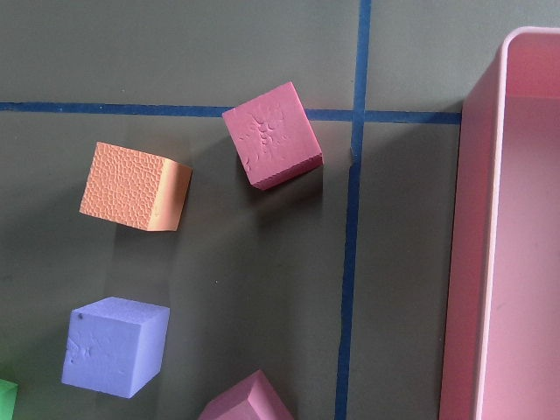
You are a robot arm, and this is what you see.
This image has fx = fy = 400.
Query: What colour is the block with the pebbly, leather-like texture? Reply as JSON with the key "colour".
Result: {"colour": "orange"}
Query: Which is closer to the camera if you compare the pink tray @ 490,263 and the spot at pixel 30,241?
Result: pink tray @ 490,263
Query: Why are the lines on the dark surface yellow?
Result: They aren't yellow; they're blue.
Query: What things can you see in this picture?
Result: There are several coloured blocks and part of a plastic container on a dark surface marked with lines.
